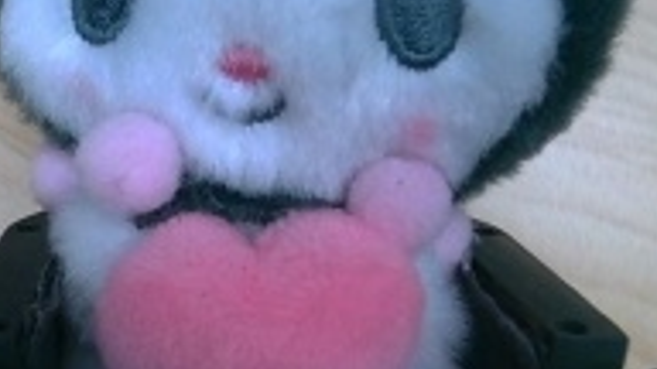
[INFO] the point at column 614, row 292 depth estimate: 206 mm
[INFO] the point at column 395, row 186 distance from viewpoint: 72 mm
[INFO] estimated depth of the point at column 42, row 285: 79 mm
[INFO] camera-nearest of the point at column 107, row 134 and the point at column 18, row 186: The point at column 107, row 134
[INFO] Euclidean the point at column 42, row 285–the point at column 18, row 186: 104 mm
